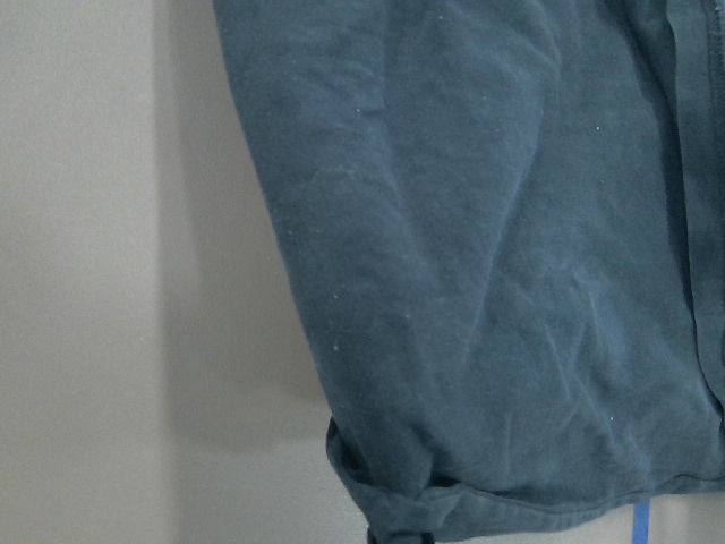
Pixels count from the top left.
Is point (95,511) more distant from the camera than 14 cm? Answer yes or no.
Yes.
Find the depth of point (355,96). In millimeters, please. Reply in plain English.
Point (355,96) sits 204 mm from the camera.
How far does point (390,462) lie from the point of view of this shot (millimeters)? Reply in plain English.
The range from the camera to point (390,462) is 153 mm.
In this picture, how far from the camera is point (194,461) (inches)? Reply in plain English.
The z-distance from the camera to point (194,461) is 8.1 in.
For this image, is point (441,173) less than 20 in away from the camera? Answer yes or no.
Yes.
